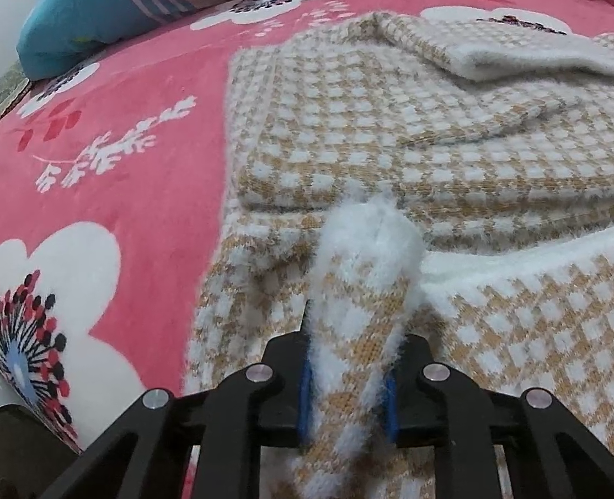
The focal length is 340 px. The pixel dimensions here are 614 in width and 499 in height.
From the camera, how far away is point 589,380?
0.262ft

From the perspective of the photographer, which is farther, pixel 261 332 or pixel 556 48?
pixel 556 48

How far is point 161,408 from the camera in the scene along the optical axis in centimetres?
6.7

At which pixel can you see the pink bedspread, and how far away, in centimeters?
(111, 141), 25.2 centimeters

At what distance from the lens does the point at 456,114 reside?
148 millimetres

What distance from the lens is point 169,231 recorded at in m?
0.17

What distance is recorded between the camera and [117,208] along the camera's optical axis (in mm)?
198

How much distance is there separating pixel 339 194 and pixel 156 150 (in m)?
0.16

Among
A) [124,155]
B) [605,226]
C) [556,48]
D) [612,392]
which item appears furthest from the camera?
[124,155]

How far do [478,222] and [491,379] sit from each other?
67 mm

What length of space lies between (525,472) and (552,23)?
1.547ft

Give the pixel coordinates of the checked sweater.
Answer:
(481, 141)

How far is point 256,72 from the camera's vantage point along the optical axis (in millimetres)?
207

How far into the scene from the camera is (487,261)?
0.12 metres

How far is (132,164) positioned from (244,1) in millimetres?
452

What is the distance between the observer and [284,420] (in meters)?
0.07

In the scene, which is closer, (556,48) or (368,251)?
(368,251)

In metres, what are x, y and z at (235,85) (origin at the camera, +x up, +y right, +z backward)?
(0.112, -0.052, -0.213)

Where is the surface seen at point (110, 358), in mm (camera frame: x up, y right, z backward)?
(-55, -100, -143)
